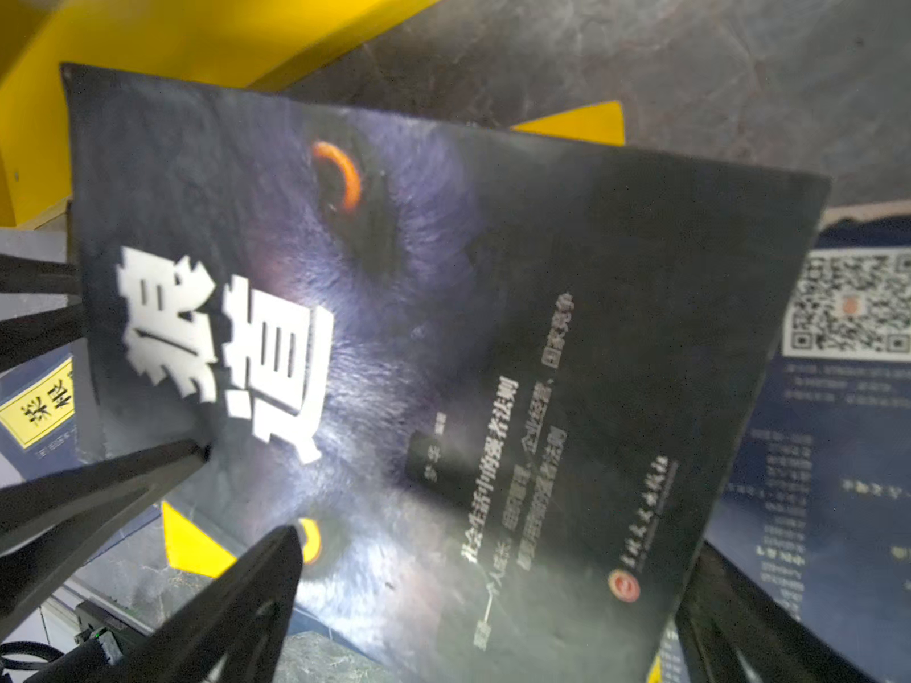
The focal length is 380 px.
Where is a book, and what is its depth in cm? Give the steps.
Pixel: (452, 328)
Edges: (366, 653), (445, 124)
Apparent size = √((445 − 366)² + (653 − 124)²) = 535 px
Physical size ≈ 13.9 cm
Distance from the camera = focal length × physical size ÷ apparent size = 380 × 13.9 ÷ 535 = 9.9 cm
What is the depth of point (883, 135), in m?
0.091
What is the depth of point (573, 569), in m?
0.085
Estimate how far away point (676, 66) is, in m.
0.108
